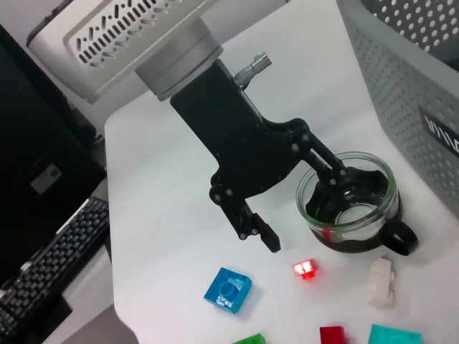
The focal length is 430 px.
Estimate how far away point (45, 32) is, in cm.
21.4
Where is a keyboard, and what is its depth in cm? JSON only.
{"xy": [77, 241], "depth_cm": 83.1}
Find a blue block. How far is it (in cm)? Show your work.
Position in the image: (226, 293)
Edges: (220, 306), (236, 273)
Span in the image = √((236 − 220)² + (306 − 273)²) = 37 px
Physical span ≈ 3.1 cm
Depth = focal length × physical span / span in the image = 430 × 3.1 / 37 = 36.0 cm
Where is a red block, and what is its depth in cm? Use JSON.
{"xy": [335, 333], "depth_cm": 30.1}
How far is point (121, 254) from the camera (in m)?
0.485
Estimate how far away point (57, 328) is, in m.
0.737
